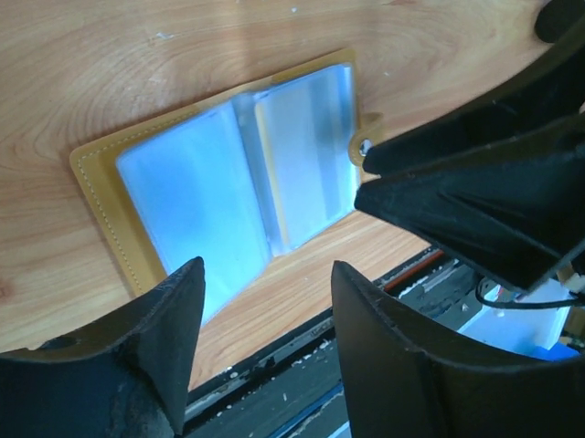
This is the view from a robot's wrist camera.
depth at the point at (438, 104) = 295 mm.
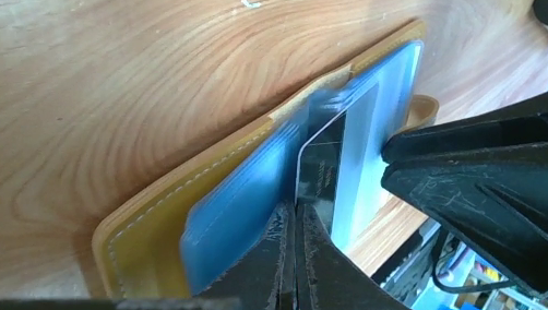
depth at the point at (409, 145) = 199 mm.
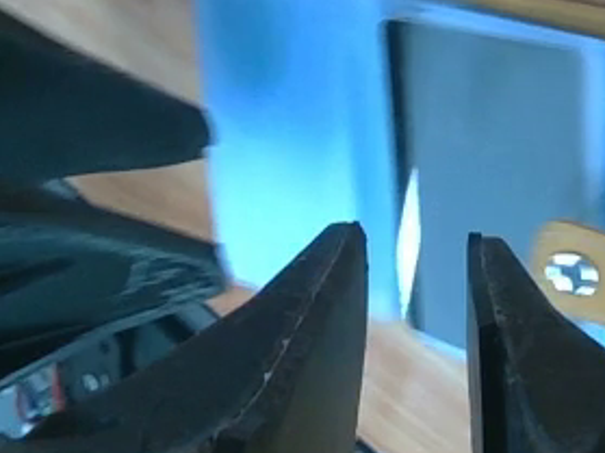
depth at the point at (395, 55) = 214 mm.
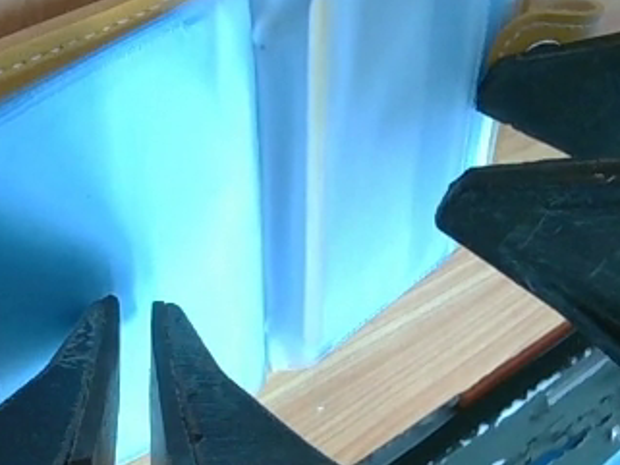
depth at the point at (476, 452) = 345 mm.
